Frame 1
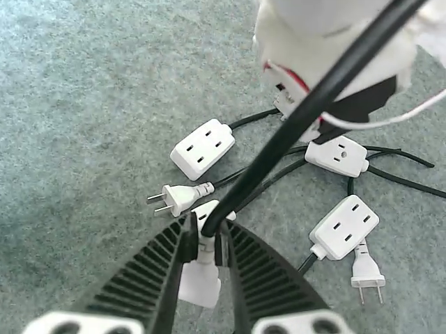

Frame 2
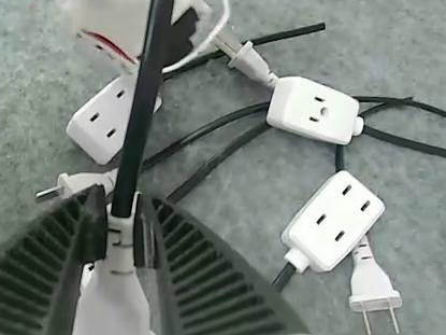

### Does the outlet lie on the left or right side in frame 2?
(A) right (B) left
(B) left

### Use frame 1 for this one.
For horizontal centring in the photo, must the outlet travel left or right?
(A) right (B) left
(B) left

